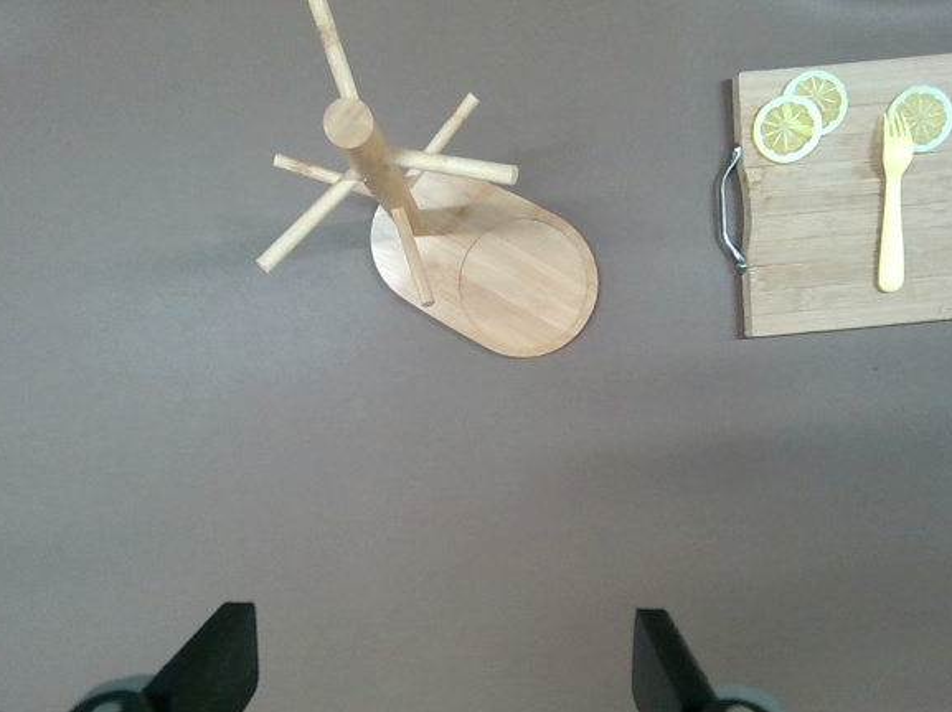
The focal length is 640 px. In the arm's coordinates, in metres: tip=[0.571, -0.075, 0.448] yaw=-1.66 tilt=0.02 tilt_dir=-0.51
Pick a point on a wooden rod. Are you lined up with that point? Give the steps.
Wooden rod: pixel (400, 215)
Going straight down, the gripper lands at: (472, 436)
Error right in the image ≈ -0.046 m
Error up in the image ≈ 0.179 m
Image right, in the arm's axes = (cos(yaw), sin(yaw)) = (cos(-1.66), sin(-1.66)) = (-0.089, -0.996)
Image up, in the arm's axes = (-sin(yaw), cos(yaw)) = (0.996, -0.089)
Move = error right × image right + error up × image up = -0.046 × (-0.089, -0.996) + 0.179 × (0.996, -0.089) = (0.182, 0.030) m
New position = tip + move = (0.571, -0.075) + (0.182, 0.030) = (0.753, -0.045) m
Distance to move = √(0.182² + 0.030²) = 0.184 m
Lined up (within 0.02 m)? 0.184 ≥ 0.02, so no
